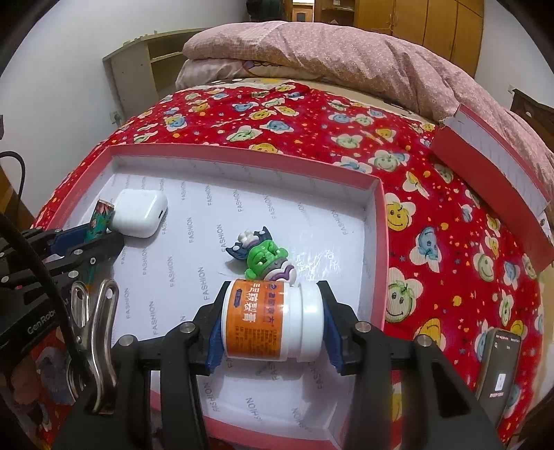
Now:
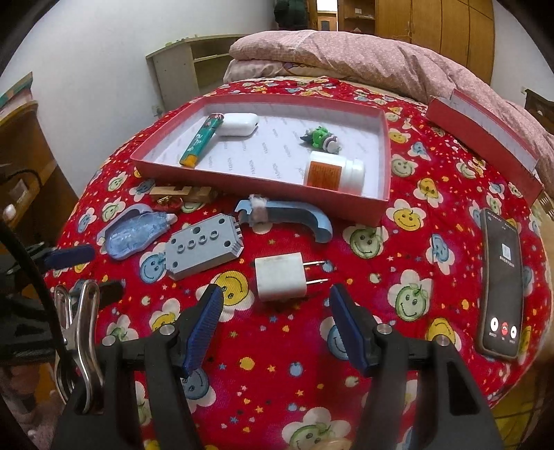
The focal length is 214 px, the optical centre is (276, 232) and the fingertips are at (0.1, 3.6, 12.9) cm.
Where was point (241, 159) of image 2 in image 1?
[140, 295]
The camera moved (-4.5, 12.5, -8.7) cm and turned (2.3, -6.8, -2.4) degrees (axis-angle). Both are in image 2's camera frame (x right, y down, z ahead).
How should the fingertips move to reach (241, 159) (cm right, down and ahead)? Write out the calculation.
Match in image 1: (140, 295)
Lens distortion: too large to triangulate
Depth ~ 22.0 cm
Right of the camera ~ -3.8 cm
Down from the camera ~ -8.0 cm
Offset = (right, down, depth) - fingertips = (-3.8, -8.0, 22.0) - (0.1, 3.6, 12.9) = (-3.9, -11.6, 9.1) cm
Between the fingers? no
